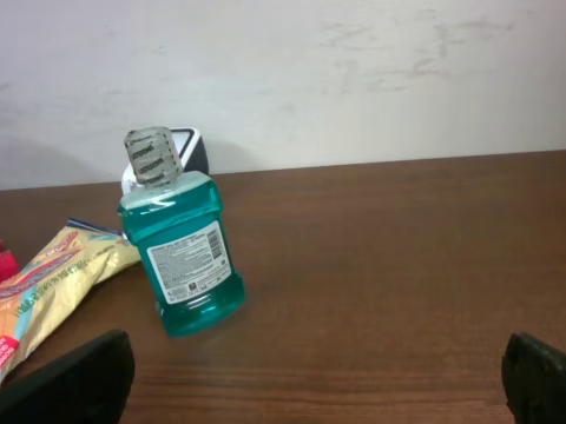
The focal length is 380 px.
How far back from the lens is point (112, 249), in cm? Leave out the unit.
42.4
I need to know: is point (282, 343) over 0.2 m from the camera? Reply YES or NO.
YES
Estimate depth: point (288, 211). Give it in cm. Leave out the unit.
51.3
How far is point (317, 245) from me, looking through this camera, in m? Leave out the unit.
0.433
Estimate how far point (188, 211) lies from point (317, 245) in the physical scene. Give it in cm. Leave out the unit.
18.2
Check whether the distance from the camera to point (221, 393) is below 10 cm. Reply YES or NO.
NO
